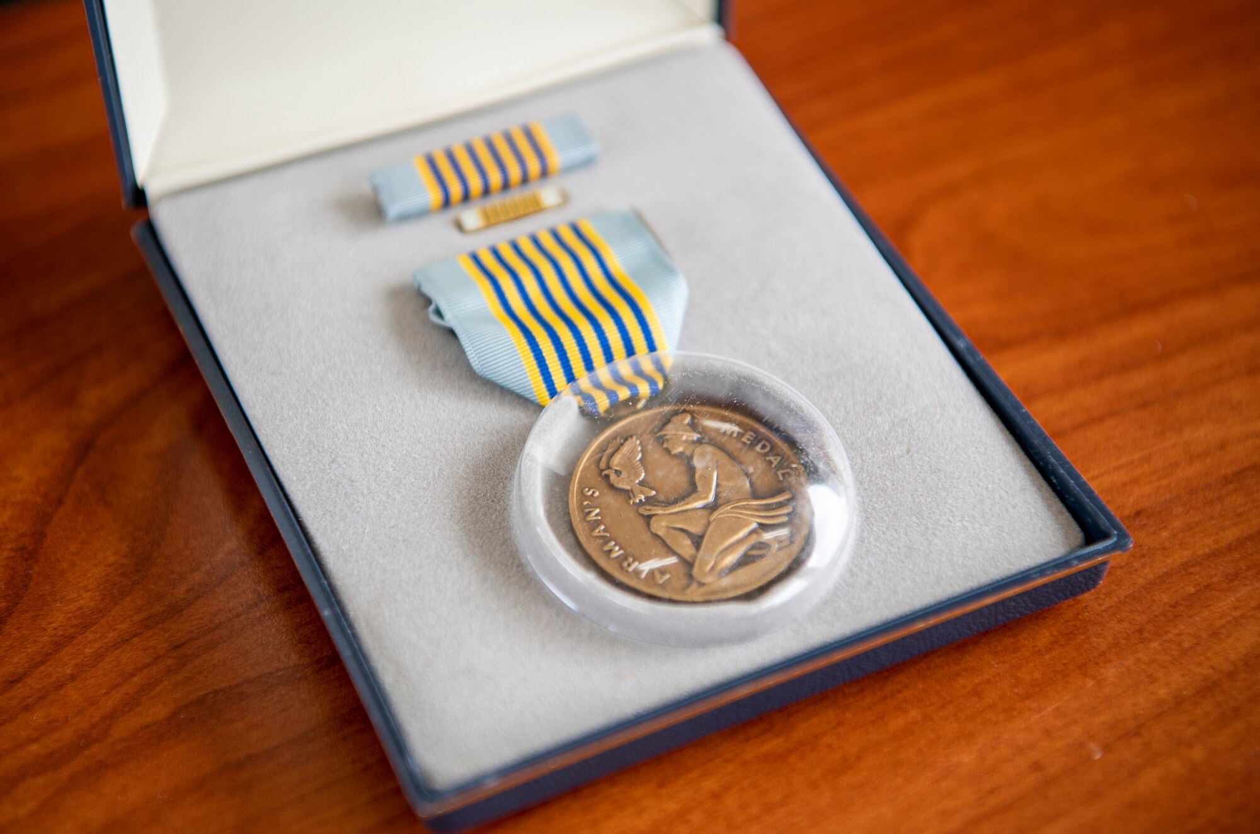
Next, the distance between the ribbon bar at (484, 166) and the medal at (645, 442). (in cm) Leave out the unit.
6
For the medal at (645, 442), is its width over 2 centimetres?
Yep.
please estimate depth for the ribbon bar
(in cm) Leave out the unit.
28
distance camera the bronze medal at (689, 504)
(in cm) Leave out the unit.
24
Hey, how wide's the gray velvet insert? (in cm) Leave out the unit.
10
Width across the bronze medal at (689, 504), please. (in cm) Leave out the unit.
3
